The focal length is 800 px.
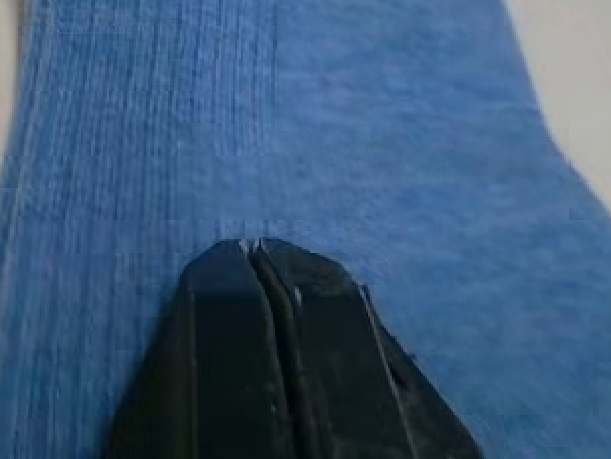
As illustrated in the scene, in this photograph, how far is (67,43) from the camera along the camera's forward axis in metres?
0.10

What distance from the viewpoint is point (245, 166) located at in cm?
10.2

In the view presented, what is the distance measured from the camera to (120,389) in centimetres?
7.8

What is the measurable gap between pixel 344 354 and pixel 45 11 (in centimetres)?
6.3

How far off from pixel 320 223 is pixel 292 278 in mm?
24

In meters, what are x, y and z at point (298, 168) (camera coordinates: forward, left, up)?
(0.106, 0.001, 0.008)

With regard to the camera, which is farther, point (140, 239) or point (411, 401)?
point (140, 239)

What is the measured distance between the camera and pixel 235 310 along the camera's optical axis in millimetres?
72

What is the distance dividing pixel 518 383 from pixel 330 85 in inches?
1.80

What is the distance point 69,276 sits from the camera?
0.09 meters

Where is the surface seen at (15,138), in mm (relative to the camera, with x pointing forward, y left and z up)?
(98, 37, 11)

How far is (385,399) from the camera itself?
2.63 inches

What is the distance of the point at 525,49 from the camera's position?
14.8cm

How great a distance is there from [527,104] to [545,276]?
0.03m

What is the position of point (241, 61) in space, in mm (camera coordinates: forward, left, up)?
(109, 9, 23)

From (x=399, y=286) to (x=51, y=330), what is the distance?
4.3 cm

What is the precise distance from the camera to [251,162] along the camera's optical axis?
0.338ft

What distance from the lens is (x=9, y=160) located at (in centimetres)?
9.8

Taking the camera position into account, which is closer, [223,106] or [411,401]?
[411,401]

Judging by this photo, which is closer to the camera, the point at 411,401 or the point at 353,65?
the point at 411,401

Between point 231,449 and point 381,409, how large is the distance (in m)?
0.01
